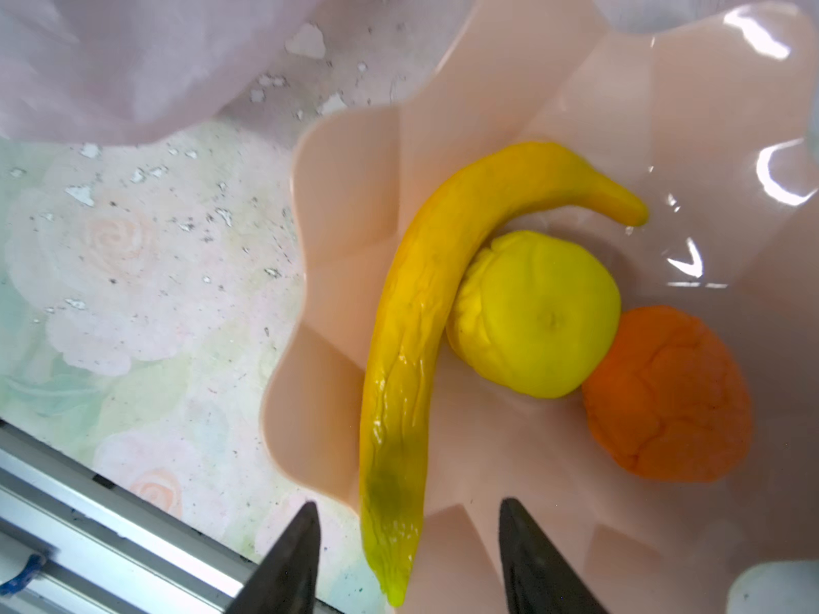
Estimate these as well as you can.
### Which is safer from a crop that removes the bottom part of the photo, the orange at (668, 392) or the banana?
The banana

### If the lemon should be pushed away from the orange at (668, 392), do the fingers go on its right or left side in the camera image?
Right

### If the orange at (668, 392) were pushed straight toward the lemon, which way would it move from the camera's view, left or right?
Left

